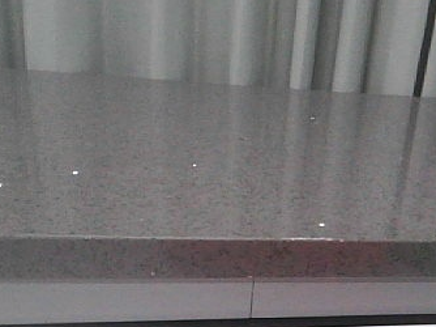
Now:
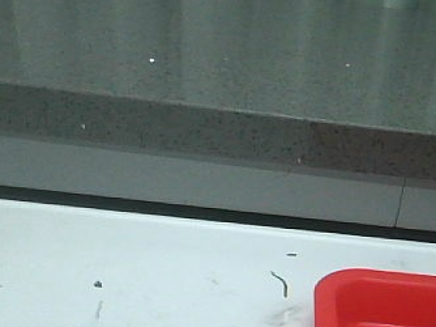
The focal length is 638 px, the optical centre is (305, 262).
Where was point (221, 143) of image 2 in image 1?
[75, 266]
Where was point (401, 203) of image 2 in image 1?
[253, 297]
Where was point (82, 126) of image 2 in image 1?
out of view
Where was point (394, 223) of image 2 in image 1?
[249, 314]
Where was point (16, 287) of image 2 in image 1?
out of view
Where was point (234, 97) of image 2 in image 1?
[84, 220]
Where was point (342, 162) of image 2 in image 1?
[193, 271]
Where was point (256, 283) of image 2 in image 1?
out of view
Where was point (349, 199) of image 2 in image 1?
[204, 300]
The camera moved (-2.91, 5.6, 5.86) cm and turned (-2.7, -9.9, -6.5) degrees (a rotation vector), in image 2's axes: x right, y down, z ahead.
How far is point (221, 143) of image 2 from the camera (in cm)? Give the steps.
In image 1: (75, 266)
Lens distortion: small
With the camera's turn undone = (75, 266) rotated by (2.7, 9.9, 6.5) degrees = (196, 218)
Shift in y = 218 - 143 = 75 px
Pixels from centre = 218 - 262 = -44 px
Depth = (focal length · move down - pixels from centre · move ahead) / shift = (638 · 5.6 - (-44) · 5.86) / 75 = (3572.8 - (-257.84)) / 75 = 3830.64 / 75 = 51.1 cm
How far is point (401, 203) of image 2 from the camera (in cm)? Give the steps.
In image 1: (253, 297)
Lens distortion: small
With the camera's turn undone = (253, 297) rotated by (2.7, 9.9, 6.5) degrees = (361, 267)
Shift in y = 267 - 203 = 64 px
Pixels from centre = 267 - 262 = 5 px
Depth = (focal length · move down - pixels from centre · move ahead) / shift = (638 · 5.6 - 5 · 5.86) / 64 = (3572.8 - 29.3) / 64 = 3543.5 / 64 = 55.4 cm
